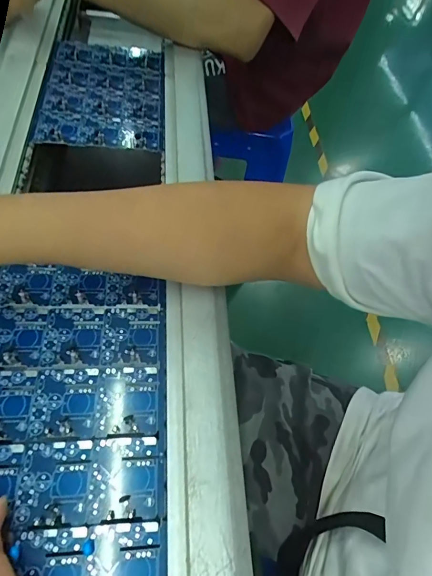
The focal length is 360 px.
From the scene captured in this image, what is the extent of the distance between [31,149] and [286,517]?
1.508 feet

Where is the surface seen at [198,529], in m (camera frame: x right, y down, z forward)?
(-0.011, 0.145, 0.219)

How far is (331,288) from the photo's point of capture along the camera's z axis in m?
0.269

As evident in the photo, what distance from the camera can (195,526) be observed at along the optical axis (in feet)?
0.722

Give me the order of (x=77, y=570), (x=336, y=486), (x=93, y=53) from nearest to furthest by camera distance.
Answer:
(x=77, y=570)
(x=336, y=486)
(x=93, y=53)

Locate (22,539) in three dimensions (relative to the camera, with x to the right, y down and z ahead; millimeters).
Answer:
(-115, 149, 216)

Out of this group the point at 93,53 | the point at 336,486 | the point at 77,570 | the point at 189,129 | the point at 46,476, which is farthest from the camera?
the point at 93,53

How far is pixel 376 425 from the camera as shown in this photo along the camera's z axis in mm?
385

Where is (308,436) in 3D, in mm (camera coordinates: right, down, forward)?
(98, 157, 386)

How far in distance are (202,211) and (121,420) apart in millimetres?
159

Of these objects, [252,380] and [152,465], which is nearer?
[152,465]

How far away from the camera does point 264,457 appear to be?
0.387 m

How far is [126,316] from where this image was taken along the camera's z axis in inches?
11.60

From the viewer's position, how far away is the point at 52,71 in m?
0.431

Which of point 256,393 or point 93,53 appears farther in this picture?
point 93,53

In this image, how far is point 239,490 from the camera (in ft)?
0.767

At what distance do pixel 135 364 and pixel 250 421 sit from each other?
17.9 cm

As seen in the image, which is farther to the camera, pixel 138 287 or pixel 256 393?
pixel 256 393

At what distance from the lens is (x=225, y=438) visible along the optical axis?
0.248 m

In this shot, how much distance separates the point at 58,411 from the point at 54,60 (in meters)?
0.419

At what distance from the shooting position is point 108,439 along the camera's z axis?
248 millimetres

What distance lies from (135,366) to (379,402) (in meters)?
0.318

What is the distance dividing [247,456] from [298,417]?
0.228ft
